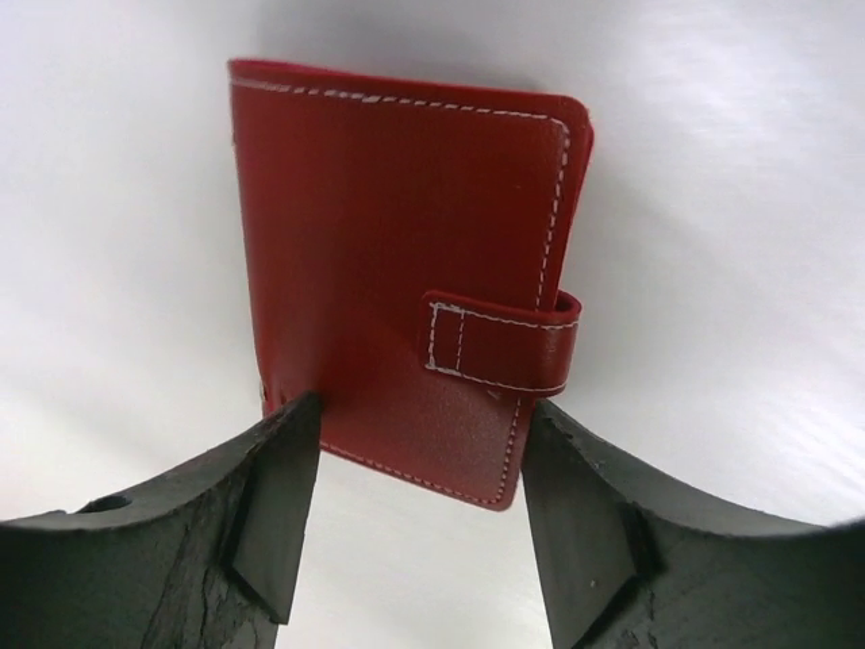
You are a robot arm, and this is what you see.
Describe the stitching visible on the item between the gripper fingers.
A line of pale, dashed stitching runs along its edges and around its strap.

Q: how far are the fingertips from the dark red card holder seen at (392, 245)? Roughly is fine.
50 millimeters

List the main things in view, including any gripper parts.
Red wallet-like case, two dark gripper fingers, white surface

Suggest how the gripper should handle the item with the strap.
Grip gently by its sides, keeping it closed

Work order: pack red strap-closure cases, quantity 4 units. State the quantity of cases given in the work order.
The work order gives a quantity of 4 units.

